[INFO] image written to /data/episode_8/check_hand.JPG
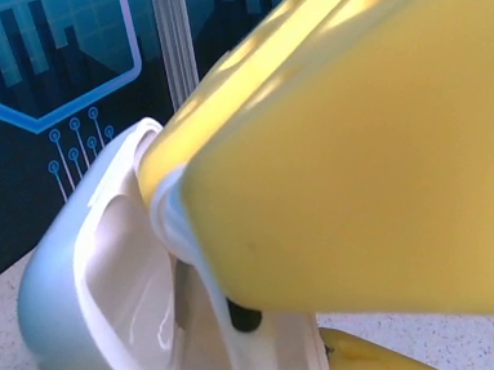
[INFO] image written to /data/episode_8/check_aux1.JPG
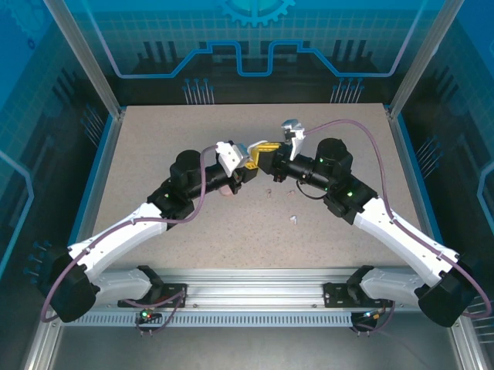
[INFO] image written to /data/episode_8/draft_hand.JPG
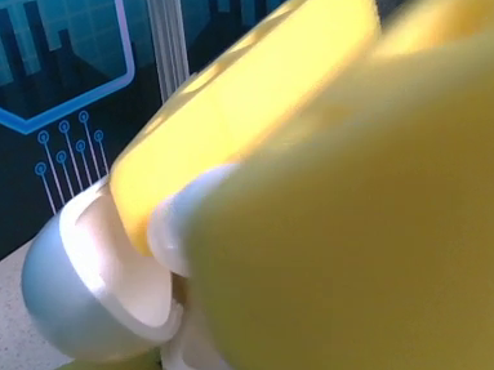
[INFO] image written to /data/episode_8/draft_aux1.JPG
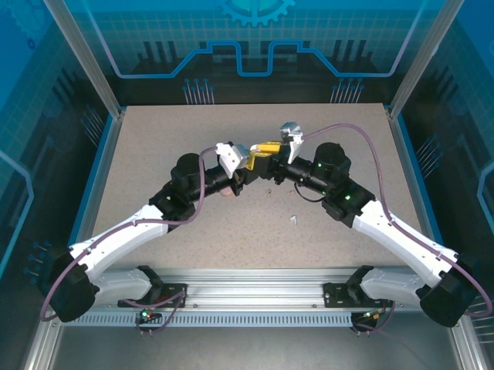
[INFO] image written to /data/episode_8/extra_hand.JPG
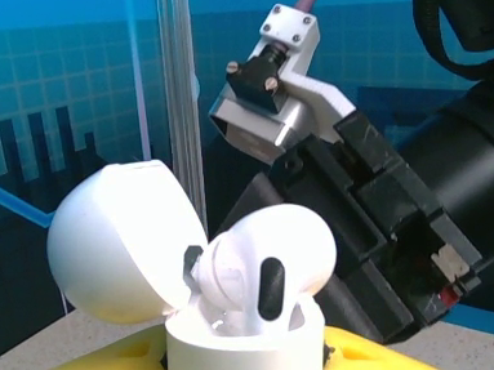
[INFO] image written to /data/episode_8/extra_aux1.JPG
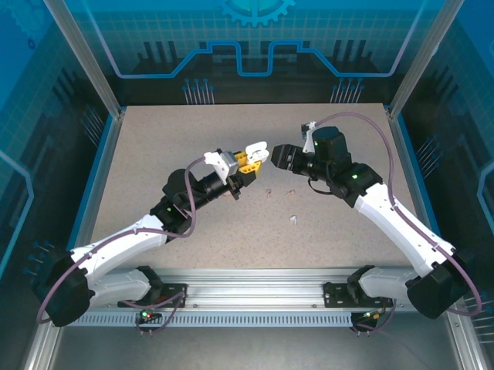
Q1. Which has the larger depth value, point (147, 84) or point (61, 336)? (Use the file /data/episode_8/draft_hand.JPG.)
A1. point (147, 84)

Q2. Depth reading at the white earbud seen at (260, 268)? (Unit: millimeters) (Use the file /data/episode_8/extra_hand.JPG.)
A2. approx. 66mm

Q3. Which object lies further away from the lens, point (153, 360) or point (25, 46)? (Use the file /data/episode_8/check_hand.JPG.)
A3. point (25, 46)

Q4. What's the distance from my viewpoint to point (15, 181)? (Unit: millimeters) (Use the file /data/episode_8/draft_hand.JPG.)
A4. approx. 646mm

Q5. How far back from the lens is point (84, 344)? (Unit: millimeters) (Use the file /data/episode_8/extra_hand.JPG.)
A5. approx. 661mm

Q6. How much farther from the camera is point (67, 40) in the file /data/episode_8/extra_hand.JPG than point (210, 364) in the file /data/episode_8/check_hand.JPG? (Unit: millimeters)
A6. 611mm

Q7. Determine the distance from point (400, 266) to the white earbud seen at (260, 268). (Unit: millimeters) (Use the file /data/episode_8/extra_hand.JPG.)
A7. approx. 118mm

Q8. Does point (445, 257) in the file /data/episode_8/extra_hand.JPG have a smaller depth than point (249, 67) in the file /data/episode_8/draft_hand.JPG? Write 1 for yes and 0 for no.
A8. 0

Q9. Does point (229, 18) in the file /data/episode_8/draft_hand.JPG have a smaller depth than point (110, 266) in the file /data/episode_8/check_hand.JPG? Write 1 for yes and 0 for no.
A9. 0

